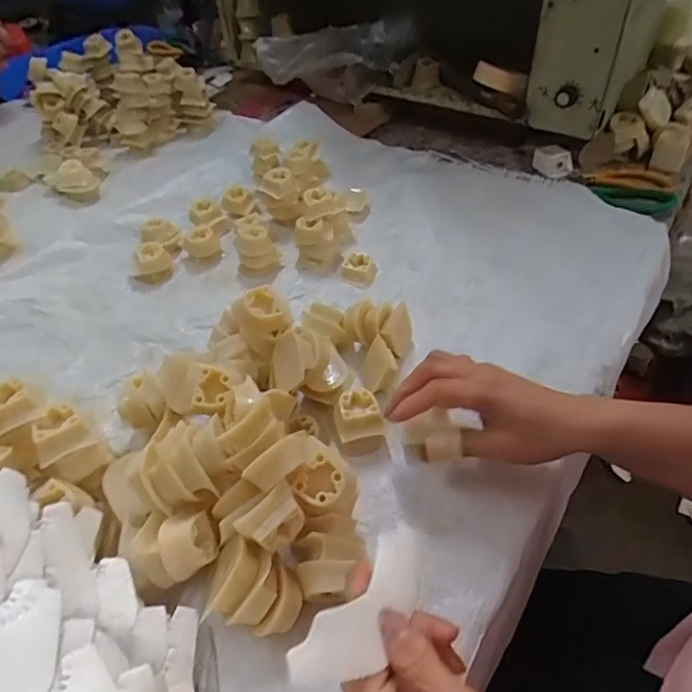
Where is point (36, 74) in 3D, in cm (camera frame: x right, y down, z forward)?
(-50.8, -44.7, 82.6)

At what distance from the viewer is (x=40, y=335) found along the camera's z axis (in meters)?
0.520

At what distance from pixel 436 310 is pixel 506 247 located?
135mm

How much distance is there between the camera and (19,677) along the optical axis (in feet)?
0.743

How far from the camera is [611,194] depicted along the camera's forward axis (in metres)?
0.655

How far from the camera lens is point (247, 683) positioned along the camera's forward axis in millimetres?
298

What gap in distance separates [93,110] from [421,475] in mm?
808

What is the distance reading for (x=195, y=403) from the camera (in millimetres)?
378

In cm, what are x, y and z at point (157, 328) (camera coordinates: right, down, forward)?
(-19.4, -1.8, 51.7)

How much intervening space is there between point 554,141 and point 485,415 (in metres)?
0.549

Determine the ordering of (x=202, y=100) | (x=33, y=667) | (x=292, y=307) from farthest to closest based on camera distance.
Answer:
(x=202, y=100), (x=292, y=307), (x=33, y=667)

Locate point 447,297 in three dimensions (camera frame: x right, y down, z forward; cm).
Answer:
(10.8, -5.2, 53.8)

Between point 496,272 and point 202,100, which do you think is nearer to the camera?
point 496,272

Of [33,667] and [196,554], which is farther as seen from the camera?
[196,554]

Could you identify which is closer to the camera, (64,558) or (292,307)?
(64,558)

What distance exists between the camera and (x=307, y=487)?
32.2 centimetres

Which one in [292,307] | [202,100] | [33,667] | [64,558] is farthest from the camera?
[202,100]

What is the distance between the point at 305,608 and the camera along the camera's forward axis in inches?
12.48

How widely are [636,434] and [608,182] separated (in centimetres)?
47.6

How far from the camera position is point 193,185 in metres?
0.720

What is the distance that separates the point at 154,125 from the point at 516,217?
628 millimetres

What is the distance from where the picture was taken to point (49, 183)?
0.732 meters

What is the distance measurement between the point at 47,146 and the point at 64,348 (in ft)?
1.609
